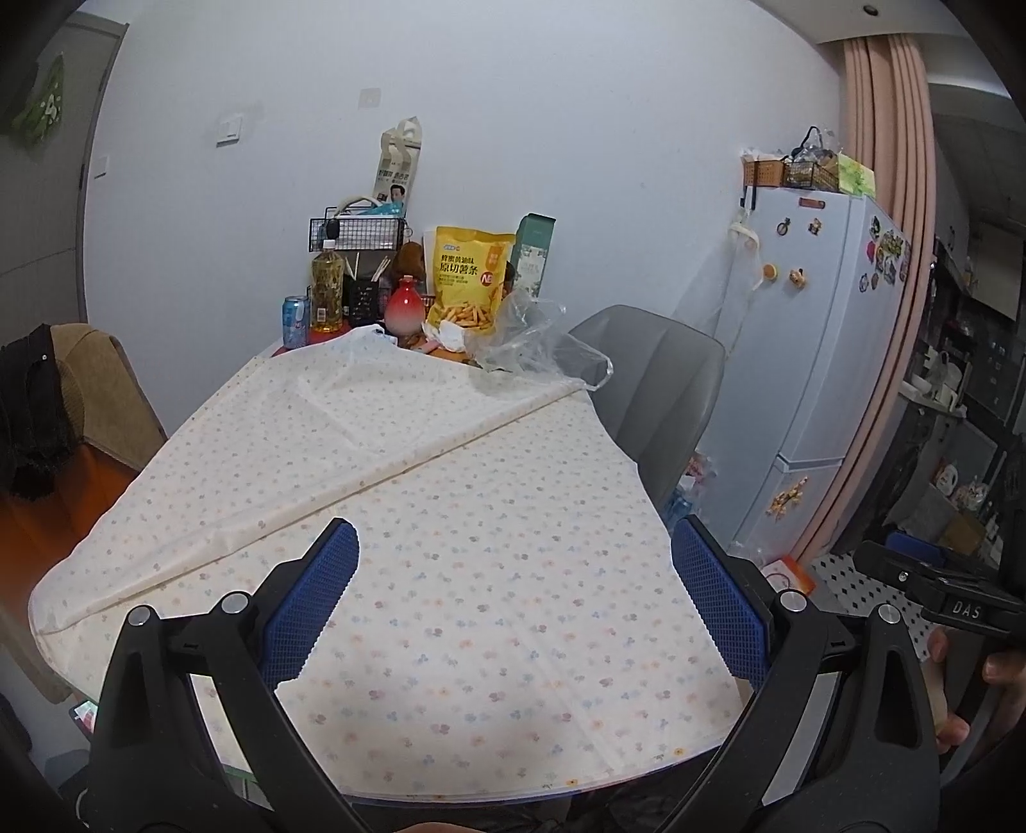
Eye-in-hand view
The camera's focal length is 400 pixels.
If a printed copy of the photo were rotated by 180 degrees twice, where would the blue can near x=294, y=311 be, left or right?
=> left
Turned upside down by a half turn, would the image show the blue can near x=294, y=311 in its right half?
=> yes
